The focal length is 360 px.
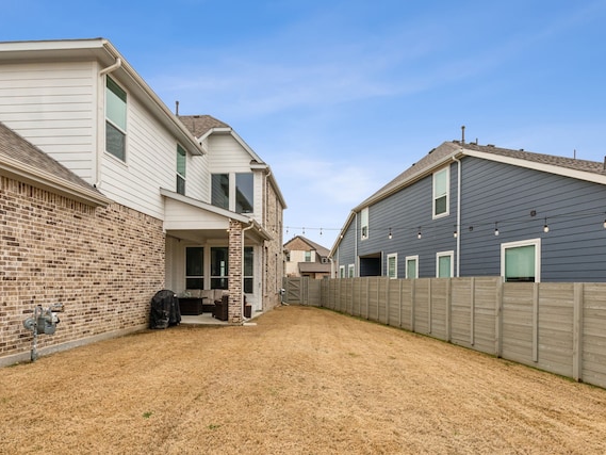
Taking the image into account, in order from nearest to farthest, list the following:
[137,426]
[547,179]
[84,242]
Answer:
[137,426] → [84,242] → [547,179]

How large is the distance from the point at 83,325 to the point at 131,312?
181cm

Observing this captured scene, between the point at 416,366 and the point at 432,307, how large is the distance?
4.20 m

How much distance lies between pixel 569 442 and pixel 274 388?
10.5 ft

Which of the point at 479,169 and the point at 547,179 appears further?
the point at 479,169

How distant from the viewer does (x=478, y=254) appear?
11.3 meters

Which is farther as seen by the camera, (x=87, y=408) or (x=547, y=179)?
(x=547, y=179)

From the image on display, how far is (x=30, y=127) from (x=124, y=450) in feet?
25.1

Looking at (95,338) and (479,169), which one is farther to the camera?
(479,169)

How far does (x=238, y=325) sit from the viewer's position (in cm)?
1077

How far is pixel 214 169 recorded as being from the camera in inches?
621

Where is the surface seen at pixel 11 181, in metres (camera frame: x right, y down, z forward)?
(-4.73, -0.74, 5.77)

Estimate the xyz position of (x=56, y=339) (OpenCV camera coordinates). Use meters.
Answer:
(-4.65, 2.11, 6.73)

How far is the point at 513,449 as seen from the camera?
10.6ft

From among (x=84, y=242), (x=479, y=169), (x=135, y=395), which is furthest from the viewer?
(x=479, y=169)

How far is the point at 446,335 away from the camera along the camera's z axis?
30.9 feet

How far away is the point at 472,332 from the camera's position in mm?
8349

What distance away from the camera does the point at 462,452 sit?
3.15 m

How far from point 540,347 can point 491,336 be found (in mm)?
1323

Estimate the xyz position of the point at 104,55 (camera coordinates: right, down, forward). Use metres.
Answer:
(-4.24, -3.67, 7.63)

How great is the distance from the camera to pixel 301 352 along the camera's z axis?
7.20m

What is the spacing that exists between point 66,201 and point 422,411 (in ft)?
23.4

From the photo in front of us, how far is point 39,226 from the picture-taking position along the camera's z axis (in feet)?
20.8
